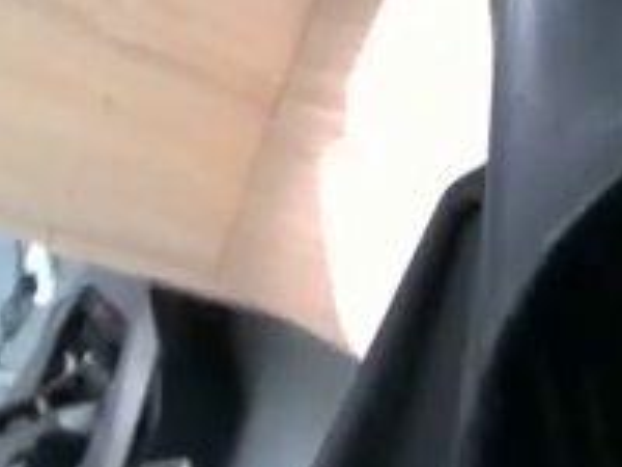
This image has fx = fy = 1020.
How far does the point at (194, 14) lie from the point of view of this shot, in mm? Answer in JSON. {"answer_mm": 698}
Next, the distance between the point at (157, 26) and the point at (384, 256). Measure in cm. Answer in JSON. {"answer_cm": 29.8}
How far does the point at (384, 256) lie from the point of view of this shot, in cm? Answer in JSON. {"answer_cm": 45.9}
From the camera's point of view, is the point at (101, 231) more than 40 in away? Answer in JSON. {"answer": false}
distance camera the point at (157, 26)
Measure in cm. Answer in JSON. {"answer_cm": 69.0}
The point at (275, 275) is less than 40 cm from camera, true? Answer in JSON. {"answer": false}
